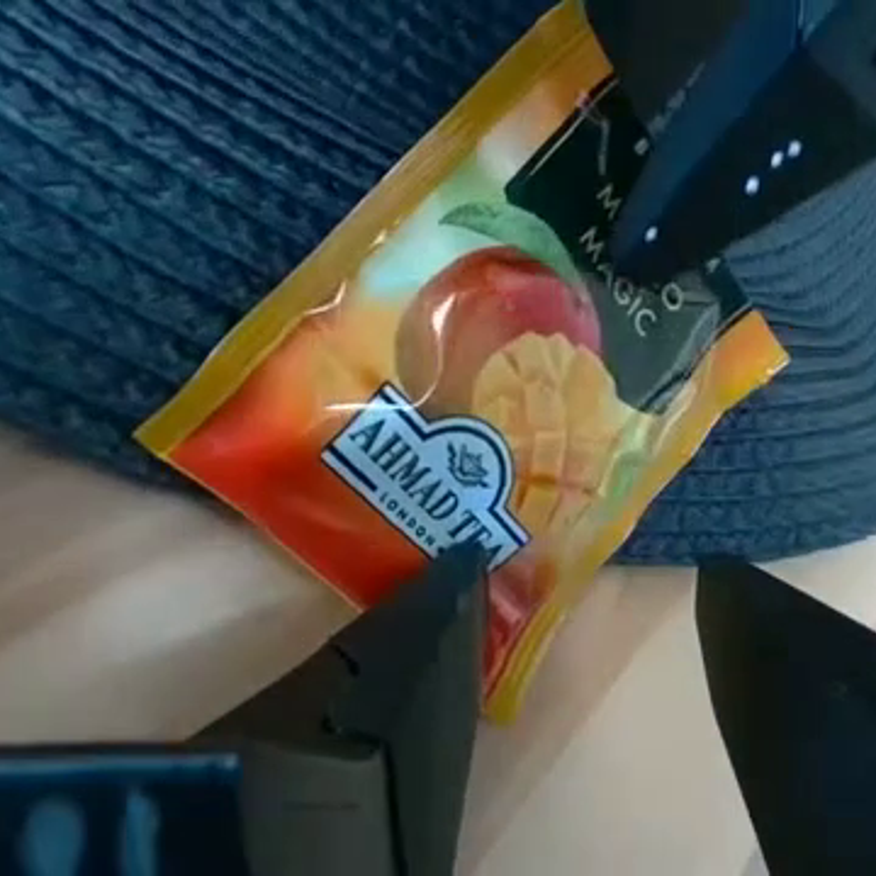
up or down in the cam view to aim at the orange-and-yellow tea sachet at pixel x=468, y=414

up

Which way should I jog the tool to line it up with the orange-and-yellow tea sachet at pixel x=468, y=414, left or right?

left

